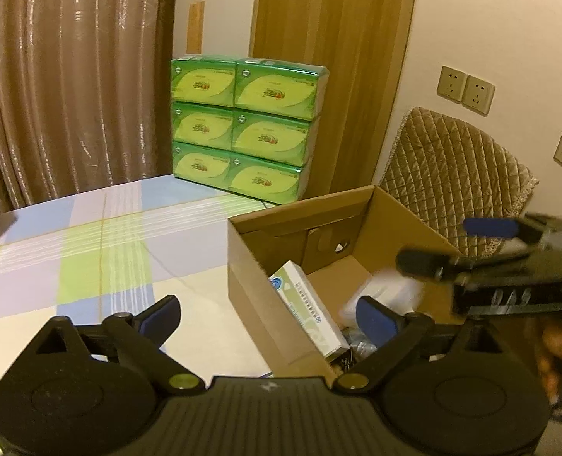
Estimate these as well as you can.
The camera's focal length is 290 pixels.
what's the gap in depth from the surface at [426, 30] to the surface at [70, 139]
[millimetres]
approx. 444 mm
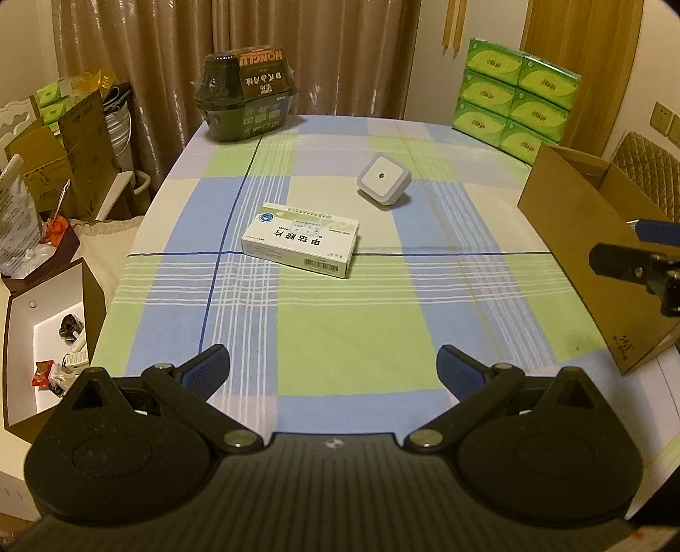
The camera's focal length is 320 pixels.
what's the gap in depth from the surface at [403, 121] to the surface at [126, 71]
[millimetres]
approx. 369 mm
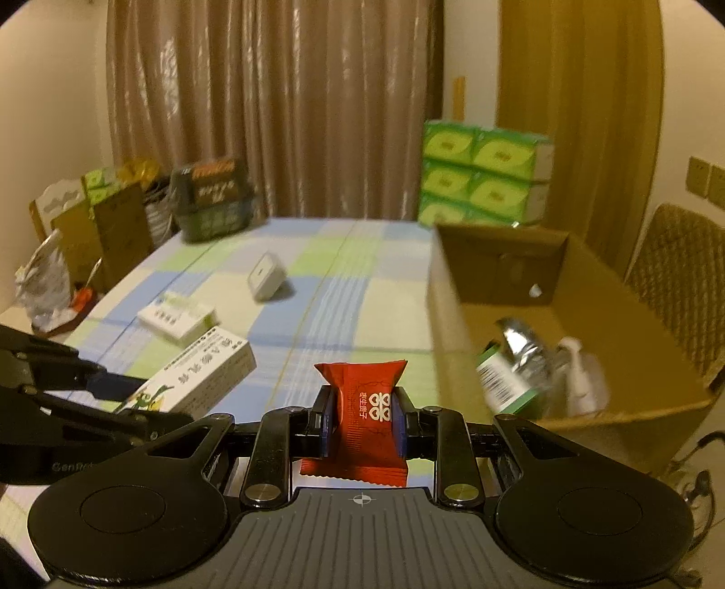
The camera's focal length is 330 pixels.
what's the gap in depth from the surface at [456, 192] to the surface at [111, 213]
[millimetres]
approx. 376 mm
